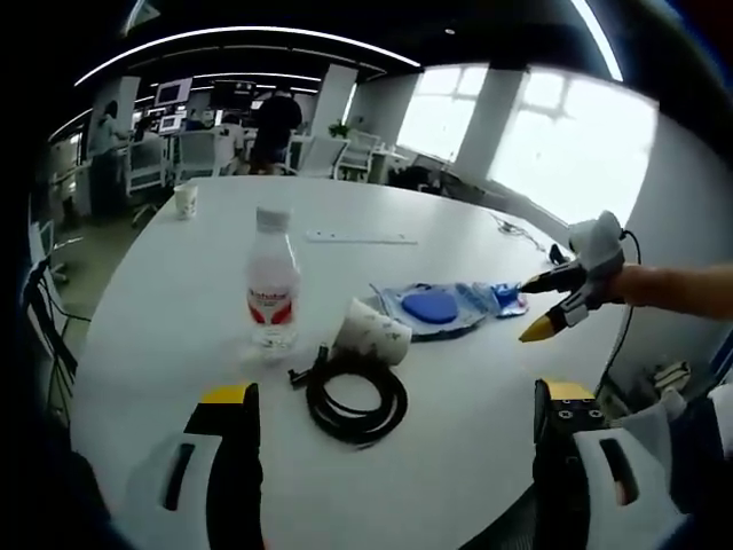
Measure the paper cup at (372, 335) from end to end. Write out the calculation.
True size ~ 8.1 cm
Endpoints: (342, 322), (406, 350)
Size in the image = sqrt((406 - 342)**2 + (350 - 322)**2) = 70 px
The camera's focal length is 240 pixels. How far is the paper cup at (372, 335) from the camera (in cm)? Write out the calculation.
Distance from the camera = focal length * true size / size in the image = 240 * 8.1 / 70 = 27.8 cm
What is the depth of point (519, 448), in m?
0.226
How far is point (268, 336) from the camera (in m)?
0.233
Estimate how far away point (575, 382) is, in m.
0.351
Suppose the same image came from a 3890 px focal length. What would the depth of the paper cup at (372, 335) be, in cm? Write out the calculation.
Distance from the camera = focal length * true size / size in the image = 3890 * 8.1 / 70 = 450.1 cm
